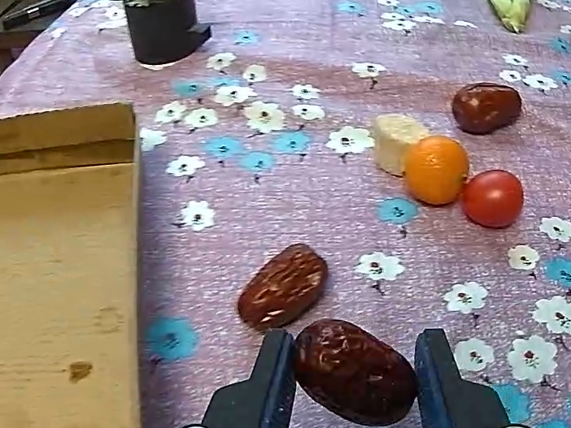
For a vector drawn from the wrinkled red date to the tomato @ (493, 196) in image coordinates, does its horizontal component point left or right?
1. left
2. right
2
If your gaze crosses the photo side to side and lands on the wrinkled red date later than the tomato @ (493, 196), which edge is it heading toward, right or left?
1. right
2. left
2
